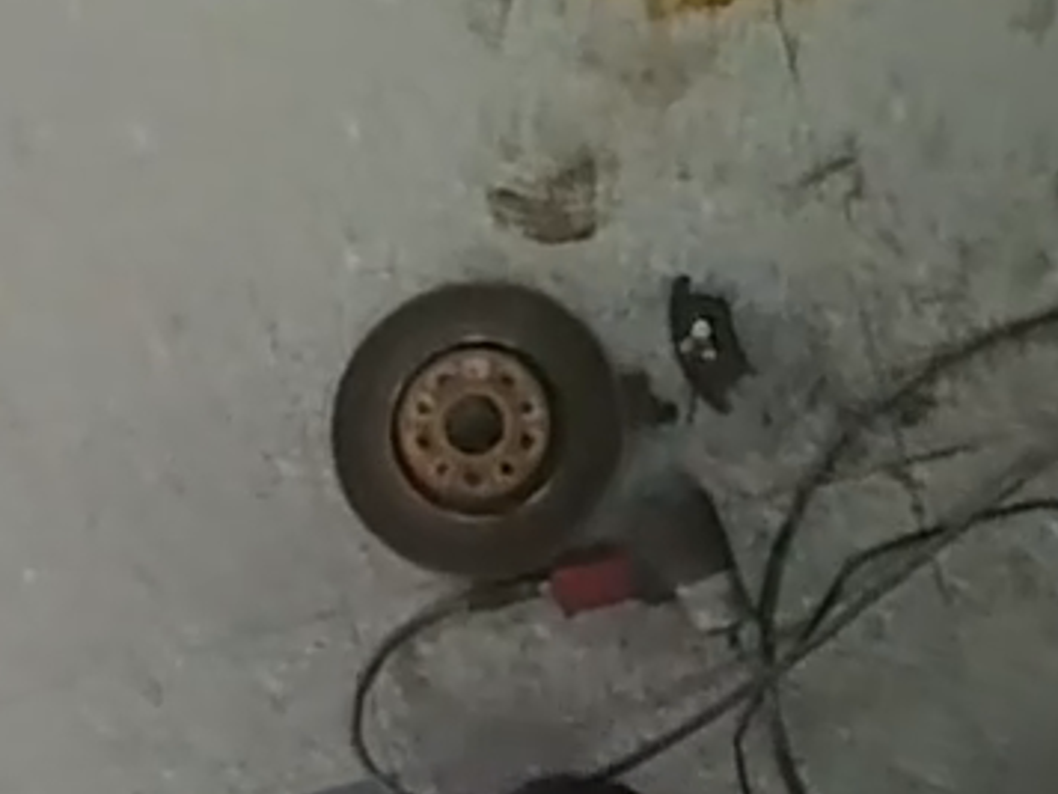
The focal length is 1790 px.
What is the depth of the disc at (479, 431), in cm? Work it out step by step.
Edges: (479, 281), (479, 583)
Physical size ≈ 30.3 cm
Size in pixels = 583 - 281 = 302 px
Distance from the camera = focal length * physical size / size in pixels = 1790 * 30.3 / 302 = 179.6 cm
